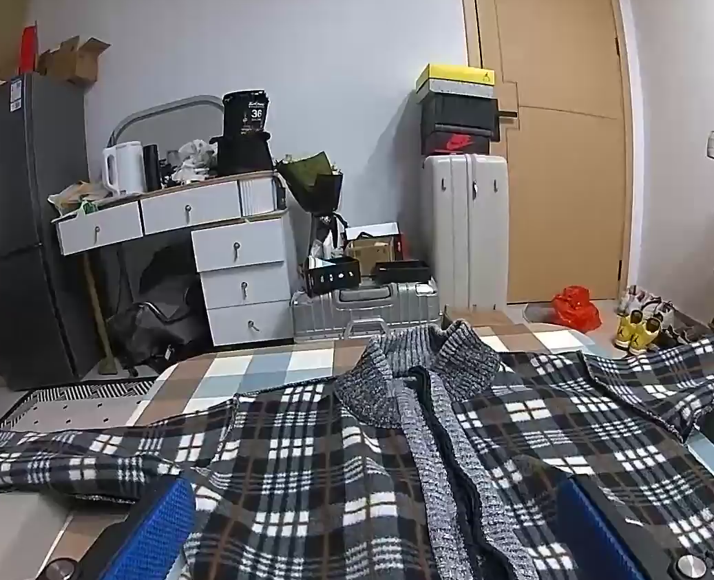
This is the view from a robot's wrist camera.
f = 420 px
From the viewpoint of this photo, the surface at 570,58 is 66.1 in away.
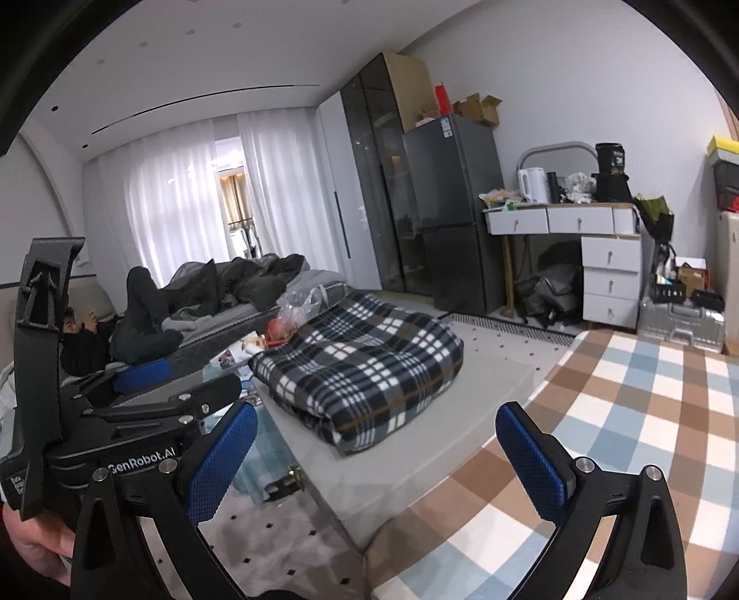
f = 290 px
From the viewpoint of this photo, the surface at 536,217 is 49.3 in away.
